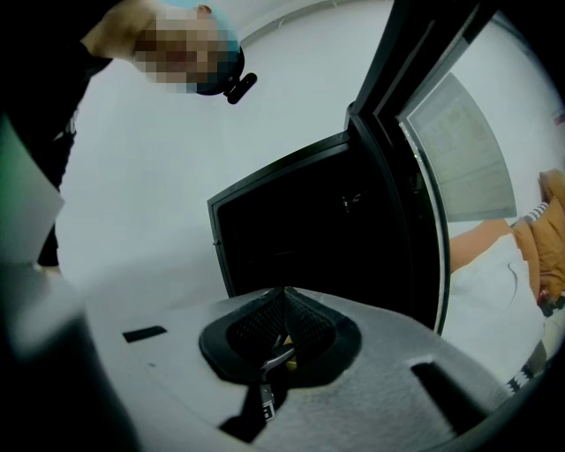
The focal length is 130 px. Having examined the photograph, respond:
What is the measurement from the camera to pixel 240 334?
61 millimetres

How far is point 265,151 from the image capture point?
23.68 inches

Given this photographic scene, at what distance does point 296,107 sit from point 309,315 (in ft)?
2.52

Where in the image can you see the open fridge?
(310,229)

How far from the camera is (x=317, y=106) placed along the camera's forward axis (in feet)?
1.59

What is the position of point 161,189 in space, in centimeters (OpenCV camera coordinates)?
(-54.4, -15.1, 46.1)

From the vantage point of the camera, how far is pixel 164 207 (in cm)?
46.9

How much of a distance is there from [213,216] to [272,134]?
1.690 ft

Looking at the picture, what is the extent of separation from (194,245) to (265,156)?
0.55 m

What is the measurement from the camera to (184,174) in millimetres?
567

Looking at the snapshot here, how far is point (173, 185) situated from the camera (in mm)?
514

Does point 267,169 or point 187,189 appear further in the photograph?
point 187,189

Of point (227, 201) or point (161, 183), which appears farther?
point (161, 183)

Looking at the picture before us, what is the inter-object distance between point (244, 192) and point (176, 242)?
46.3 centimetres

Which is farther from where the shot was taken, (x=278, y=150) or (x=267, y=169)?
(x=278, y=150)

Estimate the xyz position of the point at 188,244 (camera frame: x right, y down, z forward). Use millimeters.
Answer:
(-438, 101, 536)

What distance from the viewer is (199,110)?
66.6cm

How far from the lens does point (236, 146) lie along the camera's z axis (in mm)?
673
